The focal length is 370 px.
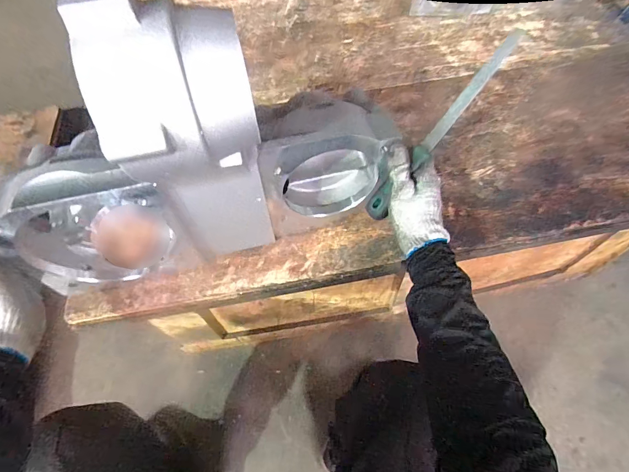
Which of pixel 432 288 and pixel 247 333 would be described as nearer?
pixel 432 288

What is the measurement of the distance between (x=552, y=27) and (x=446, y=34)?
0.227 m

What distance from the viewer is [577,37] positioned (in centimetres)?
75.5

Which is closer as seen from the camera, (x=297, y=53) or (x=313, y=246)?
(x=313, y=246)

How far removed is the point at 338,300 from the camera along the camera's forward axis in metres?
0.822

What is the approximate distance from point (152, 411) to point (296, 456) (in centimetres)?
35.5

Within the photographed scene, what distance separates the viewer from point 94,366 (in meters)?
0.930

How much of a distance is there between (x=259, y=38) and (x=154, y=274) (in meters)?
0.541

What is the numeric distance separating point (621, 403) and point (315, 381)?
0.680 meters

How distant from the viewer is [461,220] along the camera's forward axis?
1.762 ft

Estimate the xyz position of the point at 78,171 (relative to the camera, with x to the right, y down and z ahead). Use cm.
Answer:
(-22.9, -6.2, 35.6)

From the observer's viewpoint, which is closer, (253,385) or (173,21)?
(173,21)

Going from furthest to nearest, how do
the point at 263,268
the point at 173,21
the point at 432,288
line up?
the point at 263,268 > the point at 432,288 > the point at 173,21

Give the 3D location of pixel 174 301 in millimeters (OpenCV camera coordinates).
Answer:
(-187, 88, 491)

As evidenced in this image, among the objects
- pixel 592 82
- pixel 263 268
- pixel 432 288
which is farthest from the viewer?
pixel 592 82

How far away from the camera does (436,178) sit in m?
0.441

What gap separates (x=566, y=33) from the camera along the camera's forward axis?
2.491ft

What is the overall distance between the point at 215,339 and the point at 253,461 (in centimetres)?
28.7

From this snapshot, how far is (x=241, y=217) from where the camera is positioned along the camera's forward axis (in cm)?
47.2

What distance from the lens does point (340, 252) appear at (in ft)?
1.706

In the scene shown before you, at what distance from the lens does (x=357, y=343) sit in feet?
2.989

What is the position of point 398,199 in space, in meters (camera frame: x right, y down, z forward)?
(0.098, -0.043, 0.426)

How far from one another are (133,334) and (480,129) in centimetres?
94.0
